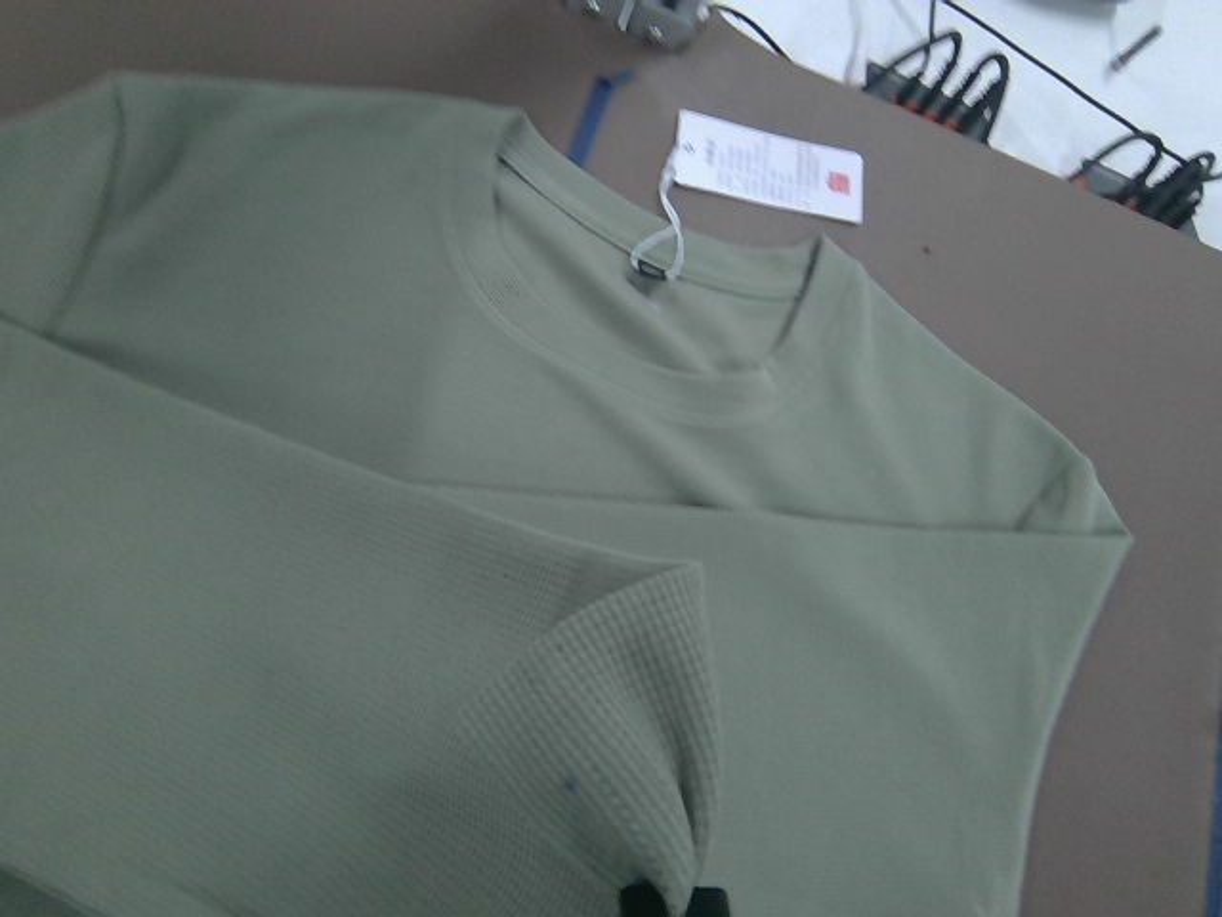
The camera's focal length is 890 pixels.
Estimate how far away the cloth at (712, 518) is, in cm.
38.9
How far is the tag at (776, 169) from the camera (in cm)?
46.6
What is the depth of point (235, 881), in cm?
26.1
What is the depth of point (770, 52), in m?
0.462
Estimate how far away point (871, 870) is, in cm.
36.9
